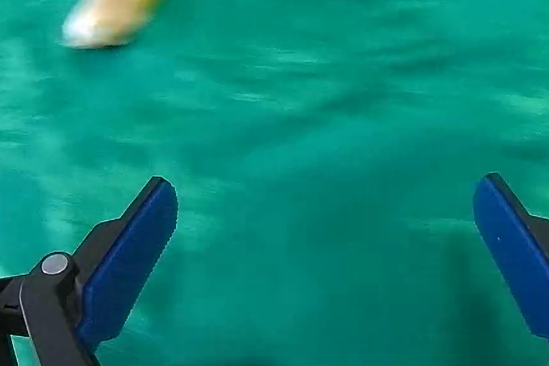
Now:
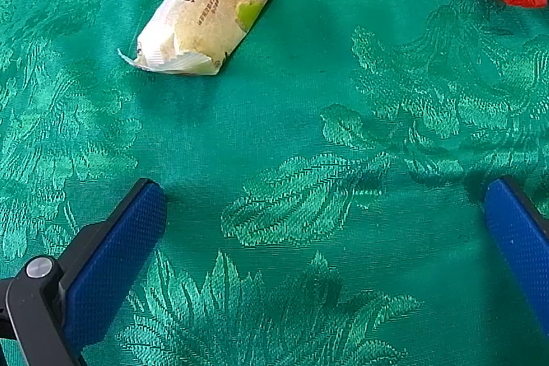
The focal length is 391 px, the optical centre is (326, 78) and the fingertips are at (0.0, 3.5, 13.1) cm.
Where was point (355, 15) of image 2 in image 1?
out of view
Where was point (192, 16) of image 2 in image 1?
[98, 8]
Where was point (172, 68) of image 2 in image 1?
[84, 43]
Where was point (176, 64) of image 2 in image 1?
[87, 41]
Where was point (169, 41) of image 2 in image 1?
[82, 26]
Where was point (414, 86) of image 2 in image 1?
[251, 40]
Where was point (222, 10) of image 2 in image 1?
[122, 3]
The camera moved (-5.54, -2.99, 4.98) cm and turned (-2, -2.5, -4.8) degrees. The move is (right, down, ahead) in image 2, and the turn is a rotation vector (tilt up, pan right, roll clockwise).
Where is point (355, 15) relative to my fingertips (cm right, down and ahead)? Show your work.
Same point in image 1: out of view, so can't triangulate
Estimated depth ≈ 15.1 cm
Right of the camera = (x − centre x) × depth ÷ focal length = (355 − 326) × 15.1 ÷ 391 = 1.1 cm
Down from the camera = (y − centre y) × depth ÷ focal length = (15 − 78) × 15.1 ÷ 391 = -2.4 cm
From the fingertips = (right, down, depth) − fingertips = (1.1, -2.4, 15.1) − (0.0, 3.5, 13.1) = (1.1, -5.9, 2.0) cm
Between the fingers? no
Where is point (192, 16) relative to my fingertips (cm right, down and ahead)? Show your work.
Same point in image 1: (98, 8)
Lens distortion: too large to triangulate
Estimated depth ≈ 12.1 cm
Right of the camera ≈ -4.4 cm
Down from the camera ≈ -2.0 cm
From the fingertips = (right, down, depth) − fingertips = (-4.4, -2.0, 12.1) − (0.0, 3.5, 13.1) = (-4.4, -5.5, -1.0) cm
Between the fingers? no
